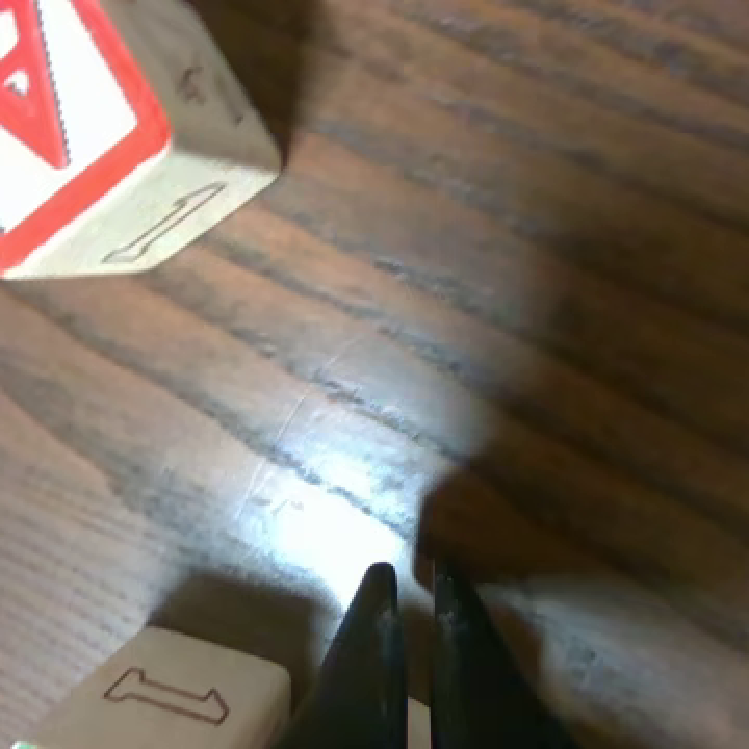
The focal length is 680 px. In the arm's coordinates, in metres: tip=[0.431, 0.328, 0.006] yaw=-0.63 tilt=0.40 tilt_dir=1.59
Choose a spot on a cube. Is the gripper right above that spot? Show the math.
Cube: at (82, 123)
Going straight down, the gripper lands at: (413, 586)
Error right in the picture ~ -0.029 m
Error up in the picture ~ 0.064 m
Picture right, in the arm's axes = (cos(yaw), sin(yaw)) = (cos(-0.63), sin(-0.63)) = (0.808, -0.589)
Picture up, in the arm's axes = (-sin(yaw), cos(yaw)) = (0.589, 0.808)
Move = error right * picture right + error up * picture up = -0.029 * (0.808, -0.589) + 0.064 * (0.589, 0.808) = (0.014, 0.069) m
New position = tip + move = (0.431, 0.328) + (0.014, 0.069) = (0.445, 0.397) m
Distance to move = sqrt(0.014**2 + 0.069**2) = 0.070 m
Lined up (within 0.02 m)? 0.070 >= 0.02, so no
